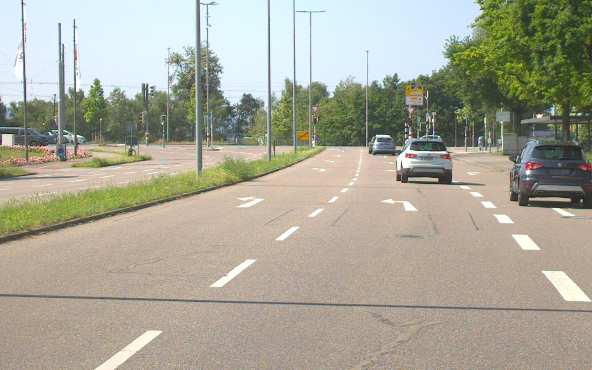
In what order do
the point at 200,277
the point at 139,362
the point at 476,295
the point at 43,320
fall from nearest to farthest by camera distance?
the point at 139,362, the point at 43,320, the point at 476,295, the point at 200,277

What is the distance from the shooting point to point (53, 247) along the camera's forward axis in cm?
1812

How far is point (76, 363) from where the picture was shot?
9.44 m

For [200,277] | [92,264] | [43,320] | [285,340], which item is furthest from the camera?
[92,264]

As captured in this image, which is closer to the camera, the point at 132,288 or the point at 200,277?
the point at 132,288

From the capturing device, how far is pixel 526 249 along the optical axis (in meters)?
19.3

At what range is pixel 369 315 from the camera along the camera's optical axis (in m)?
12.1

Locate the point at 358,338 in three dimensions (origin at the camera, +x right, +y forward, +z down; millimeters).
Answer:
(480, 10915, 1172)

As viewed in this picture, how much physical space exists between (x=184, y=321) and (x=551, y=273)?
5.89 metres

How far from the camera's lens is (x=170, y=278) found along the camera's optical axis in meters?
14.7

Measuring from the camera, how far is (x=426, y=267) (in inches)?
648

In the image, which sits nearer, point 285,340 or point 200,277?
point 285,340

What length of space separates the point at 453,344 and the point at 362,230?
11.4 metres

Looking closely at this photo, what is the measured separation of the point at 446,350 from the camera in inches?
403

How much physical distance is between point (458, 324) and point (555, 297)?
2.36 metres

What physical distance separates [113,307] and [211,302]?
99 centimetres

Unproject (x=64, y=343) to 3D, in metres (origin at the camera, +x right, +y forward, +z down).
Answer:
(-1.66, 10.21, 1.13)

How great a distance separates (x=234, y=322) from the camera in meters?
11.7

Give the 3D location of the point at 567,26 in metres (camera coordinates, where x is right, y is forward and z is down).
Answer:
(11.53, 59.87, -6.67)

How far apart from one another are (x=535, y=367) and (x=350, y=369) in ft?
4.11

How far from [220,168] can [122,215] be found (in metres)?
19.2

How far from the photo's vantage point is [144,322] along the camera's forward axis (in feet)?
37.3

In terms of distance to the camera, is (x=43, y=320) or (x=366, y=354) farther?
(x=43, y=320)
